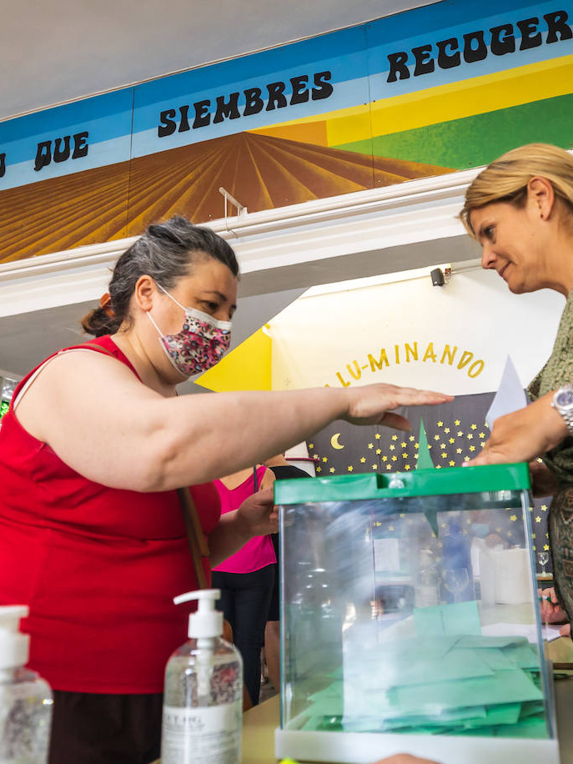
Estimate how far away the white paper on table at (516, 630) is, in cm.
72.1
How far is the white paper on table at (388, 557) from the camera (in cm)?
75.9
